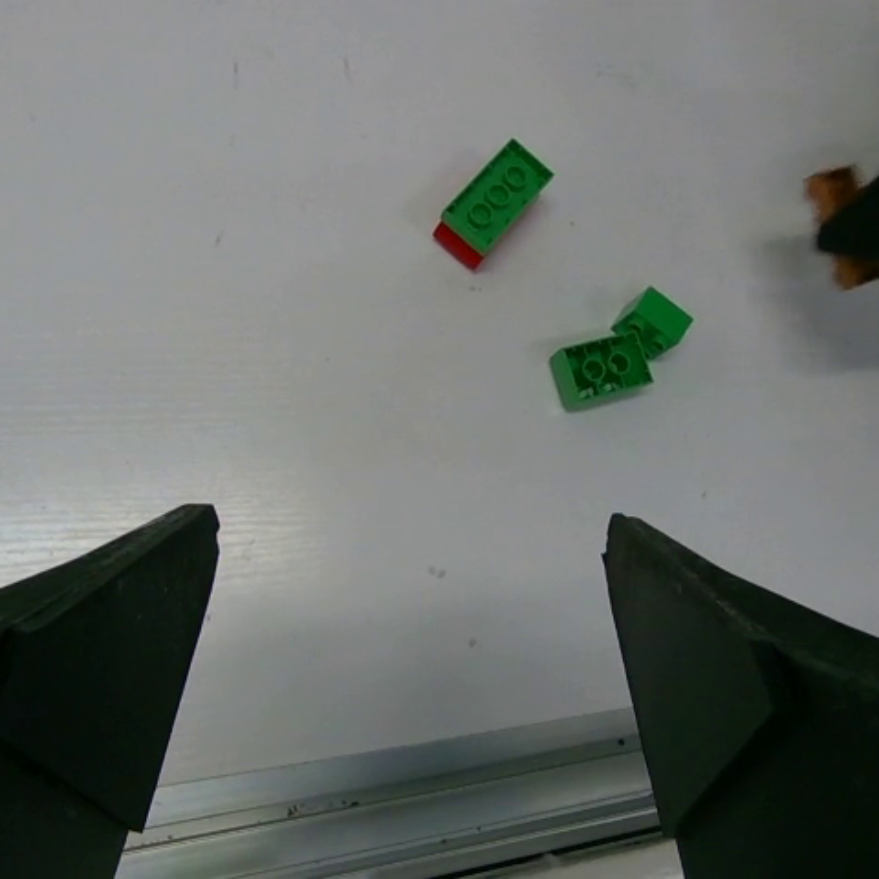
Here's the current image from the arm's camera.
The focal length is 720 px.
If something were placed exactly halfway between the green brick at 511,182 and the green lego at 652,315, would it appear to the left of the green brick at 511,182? no
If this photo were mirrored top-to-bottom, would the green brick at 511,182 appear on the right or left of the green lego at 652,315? left
